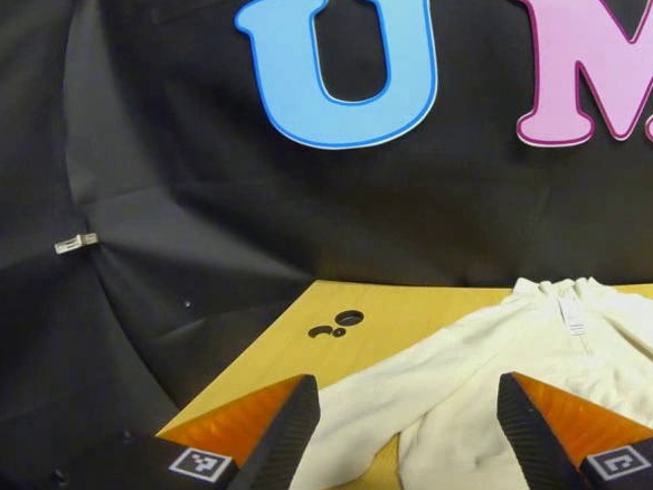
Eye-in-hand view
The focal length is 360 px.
Question: From this vantage point, how far off is the point at [609, 44]?
Answer: 27.8 centimetres

Question: For the point at [305, 122] and the point at [286, 421], whose distance to the camera is larger?
Answer: The point at [305, 122]

Question: Is the point at [257, 303] nearer the camera than the point at [651, 172] is? Reply YES or NO.
Answer: NO

Question: How far away does the point at [426, 22] sit from the point where this was shot?
Answer: 37.6 centimetres

